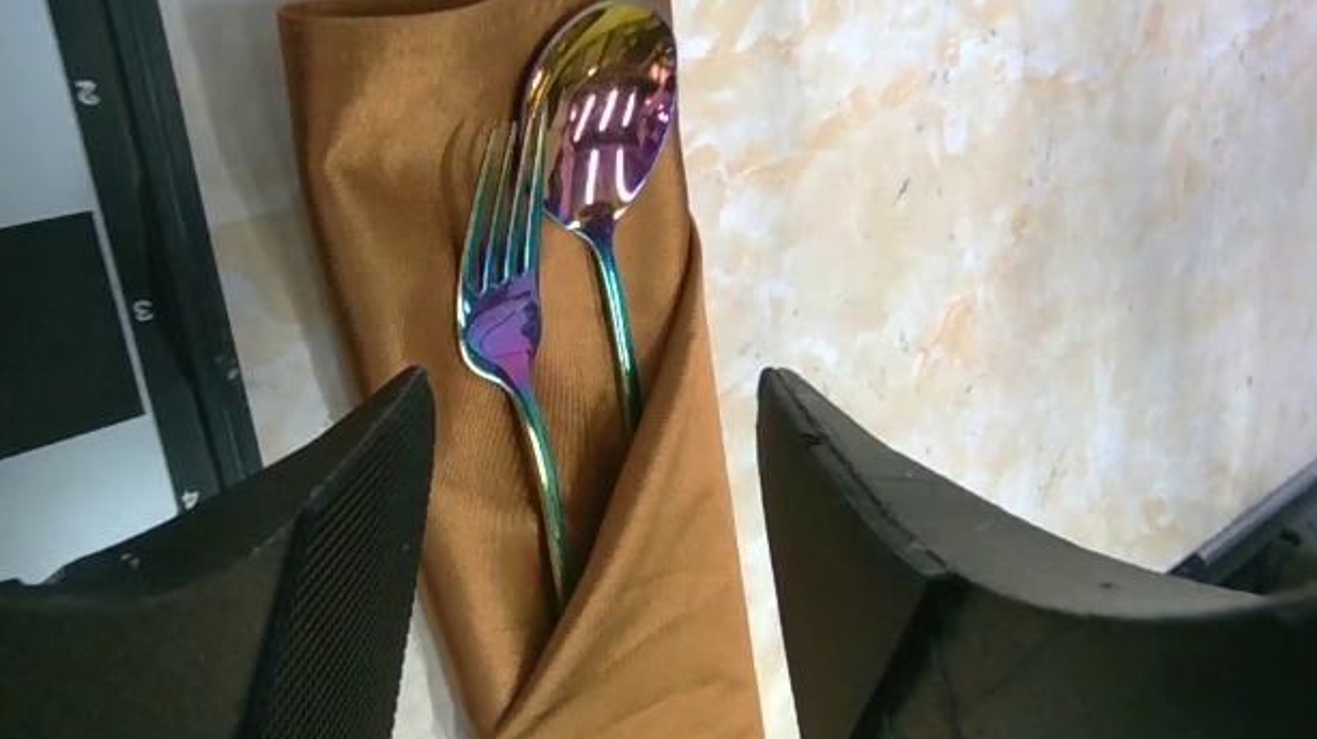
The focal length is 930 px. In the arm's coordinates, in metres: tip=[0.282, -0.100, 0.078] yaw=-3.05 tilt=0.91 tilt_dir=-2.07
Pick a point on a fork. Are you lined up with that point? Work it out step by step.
Fork: at (497, 293)
Going straight down, the gripper lands at: (445, 332)
Gap right in the image ≈ 0.013 m
Gap up in the image ≈ 0.007 m
Image right, in the arm's axes = (cos(yaw), sin(yaw)) = (cos(-3.05), sin(-3.05)) = (-0.996, -0.091)
Image up, in the arm's axes = (-sin(yaw), cos(yaw)) = (0.091, -0.996)
Move = gap right * image right + gap up * image up = 0.013 * (-0.996, -0.091) + 0.007 * (0.091, -0.996) = (-0.012, -0.008) m
Target = tip + move = (0.282, -0.100) + (-0.012, -0.008) = (0.270, -0.108) m
Length of the move = sqrt((-0.012)^2 + (-0.008)^2) = 0.014 m
Lined up (within 0.02 m)? 0.014 < 0.02, so yes
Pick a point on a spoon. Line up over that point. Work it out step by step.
Spoon: at (604, 69)
Going straight down, the gripper lands at: (445, 332)
Gap right in the image ≈ 0.032 m
Gap up in the image ≈ 0.054 m
Image right, in the arm's axes = (cos(yaw), sin(yaw)) = (cos(-3.05), sin(-3.05)) = (-0.996, -0.091)
Image up, in the arm's axes = (-sin(yaw), cos(yaw)) = (0.091, -0.996)
Move = gap right * image right + gap up * image up = 0.032 * (-0.996, -0.091) + 0.054 * (0.091, -0.996) = (-0.027, -0.057) m
Target = tip + move = (0.282, -0.100) + (-0.027, -0.057) = (0.255, -0.157) m
Length of the move = sqrt((-0.027)^2 + (-0.057)^2) = 0.063 m
Already lined up (within 0.02 m)? 0.063 >= 0.02, so no
